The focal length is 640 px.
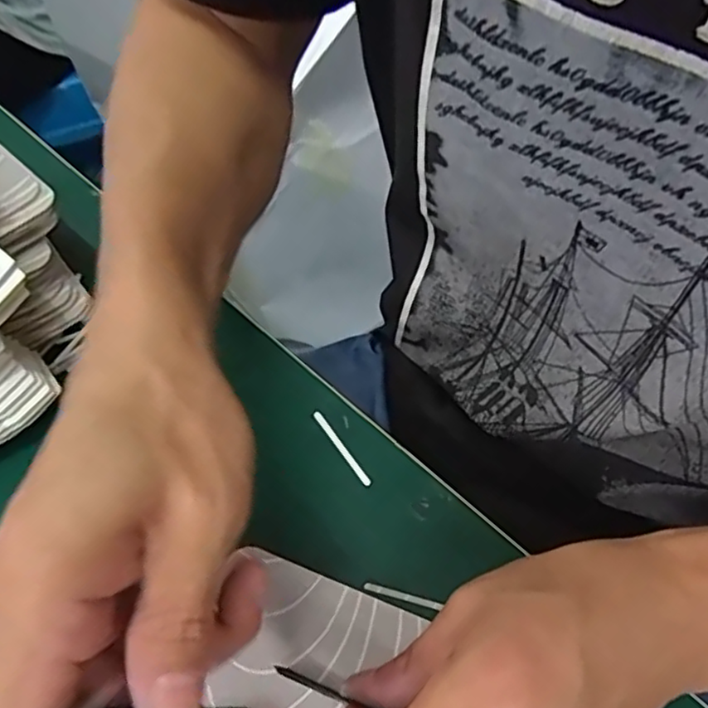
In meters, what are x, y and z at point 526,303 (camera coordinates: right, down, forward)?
(0.077, -0.020, 0.292)

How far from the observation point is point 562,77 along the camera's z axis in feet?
0.68

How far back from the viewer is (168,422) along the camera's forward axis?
17.4cm

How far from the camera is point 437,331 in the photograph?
13.29 inches

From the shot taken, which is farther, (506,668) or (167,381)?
(167,381)

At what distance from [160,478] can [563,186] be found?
0.544ft

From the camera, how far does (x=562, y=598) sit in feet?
0.57

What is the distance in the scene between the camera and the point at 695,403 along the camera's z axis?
23.1cm

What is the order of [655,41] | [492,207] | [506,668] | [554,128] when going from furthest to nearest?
[492,207]
[554,128]
[655,41]
[506,668]

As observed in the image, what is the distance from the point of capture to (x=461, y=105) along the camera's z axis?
9.56 inches

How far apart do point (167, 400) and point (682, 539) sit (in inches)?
6.58

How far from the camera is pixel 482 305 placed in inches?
12.52

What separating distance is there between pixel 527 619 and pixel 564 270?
5.71 inches

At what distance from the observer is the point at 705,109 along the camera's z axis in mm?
184

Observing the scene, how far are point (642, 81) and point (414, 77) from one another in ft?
0.27

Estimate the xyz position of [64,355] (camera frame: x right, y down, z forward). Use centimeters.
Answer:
(-14.1, 0.4, 32.6)

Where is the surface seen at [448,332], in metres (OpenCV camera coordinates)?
(0.050, -0.008, 0.336)

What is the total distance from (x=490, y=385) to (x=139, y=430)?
19.8 centimetres

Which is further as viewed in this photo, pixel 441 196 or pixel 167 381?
pixel 441 196

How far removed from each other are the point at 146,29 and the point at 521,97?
0.18 meters

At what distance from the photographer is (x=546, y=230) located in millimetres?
253

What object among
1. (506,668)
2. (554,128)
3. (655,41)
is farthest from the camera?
(554,128)
